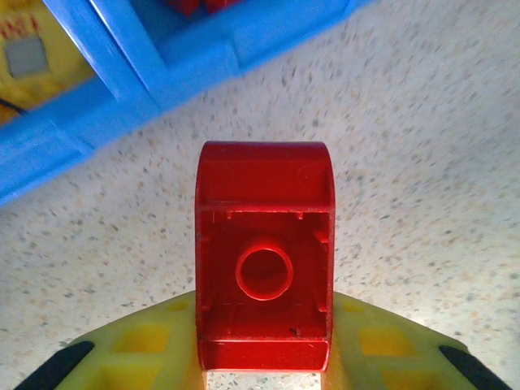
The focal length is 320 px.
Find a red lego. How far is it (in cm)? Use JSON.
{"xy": [264, 195], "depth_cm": 7.5}
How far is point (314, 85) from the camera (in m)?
0.19
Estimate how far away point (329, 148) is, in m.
0.19
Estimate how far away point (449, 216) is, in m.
0.18
